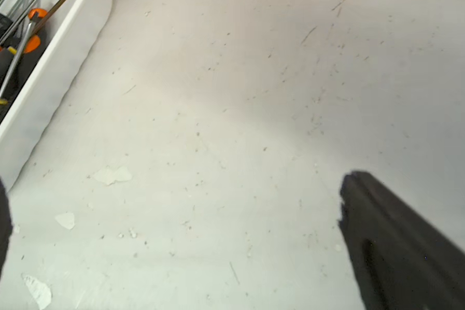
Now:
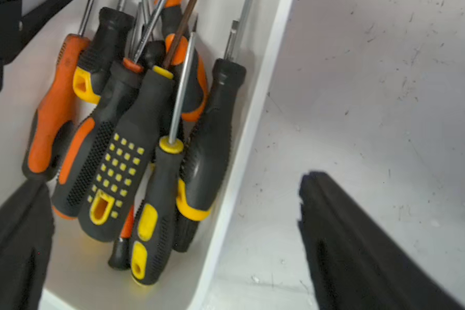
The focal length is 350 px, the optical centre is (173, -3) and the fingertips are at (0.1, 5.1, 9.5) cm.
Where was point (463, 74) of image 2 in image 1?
[359, 110]
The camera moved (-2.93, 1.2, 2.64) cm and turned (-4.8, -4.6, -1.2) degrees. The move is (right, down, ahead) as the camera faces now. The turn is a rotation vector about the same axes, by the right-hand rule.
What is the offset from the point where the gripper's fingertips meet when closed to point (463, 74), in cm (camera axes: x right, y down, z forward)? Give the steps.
Match in image 1: (359, 110)
Lens distortion: small
With the camera's turn undone = (359, 110) rotated by (4.8, 4.6, 1.2) degrees = (389, 87)
Disparity in x = 389 - 463 = -74 px
Pixels from centre = 389 - 173 = 216 px
Depth = (focal length * move right - pixels from centre * move ahead) / disparity = (350 * (-2.93) - 216 * 2.64) / (-74) = (-1025.5 - 570.24) / (-74) = -1595.74 / (-74) = 21.6 cm
Right of the camera: about 18.0 cm
Down from the camera: about 4.5 cm
Offset = (right, down, depth) - fingertips = (18.0, 4.5, 21.6) - (0.1, 5.1, 9.5) = (17.9, -0.6, 12.1) cm
Between the fingers? no
